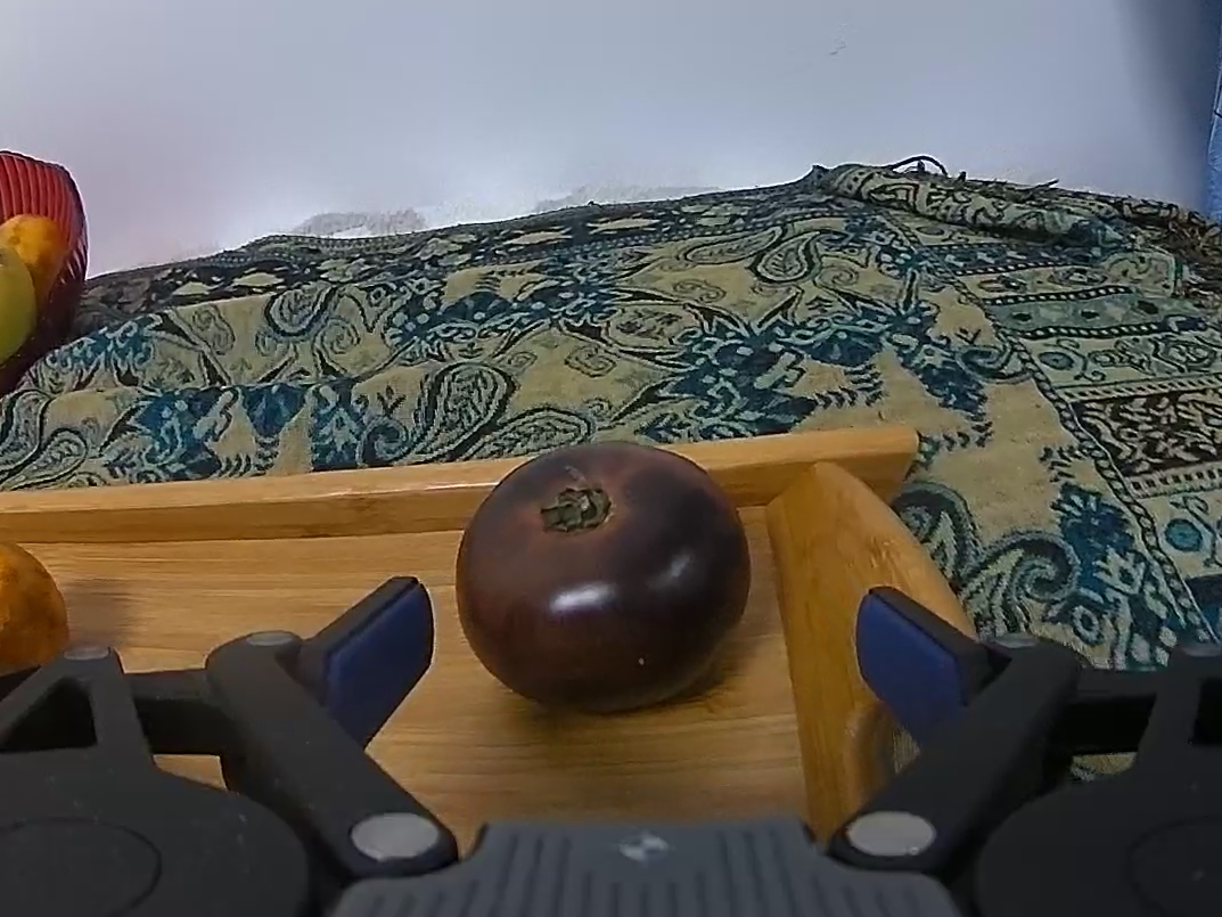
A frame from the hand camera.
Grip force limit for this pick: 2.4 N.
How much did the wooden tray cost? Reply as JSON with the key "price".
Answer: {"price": "can't tell from the photo"}
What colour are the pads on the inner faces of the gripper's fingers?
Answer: Dark blue
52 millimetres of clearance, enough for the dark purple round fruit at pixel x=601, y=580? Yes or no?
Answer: no
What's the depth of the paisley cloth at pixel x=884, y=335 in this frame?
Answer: 327 millimetres
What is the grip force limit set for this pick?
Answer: 2.4 N
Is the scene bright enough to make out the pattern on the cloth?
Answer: Yes, the lighting is bright enough for the cloth's pattern to be seen clearly.
